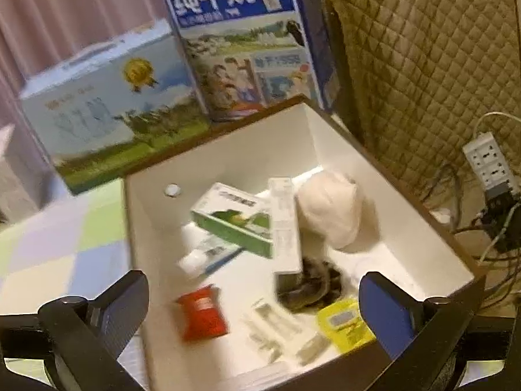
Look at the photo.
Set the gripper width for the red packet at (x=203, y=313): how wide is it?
0.042 m
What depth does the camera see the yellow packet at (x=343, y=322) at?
0.390 m
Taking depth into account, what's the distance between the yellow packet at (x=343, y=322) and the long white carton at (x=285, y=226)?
0.113 m
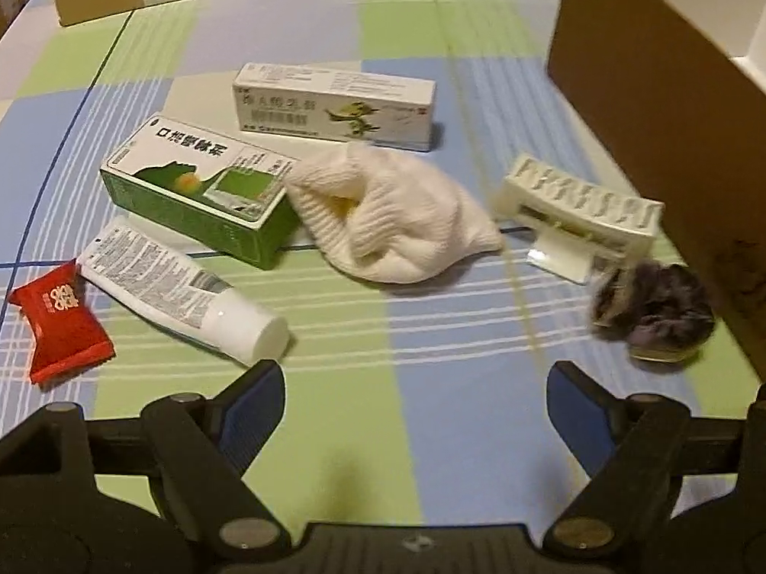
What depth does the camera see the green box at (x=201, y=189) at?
0.283 m
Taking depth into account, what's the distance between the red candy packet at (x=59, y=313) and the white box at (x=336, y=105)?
0.197 m
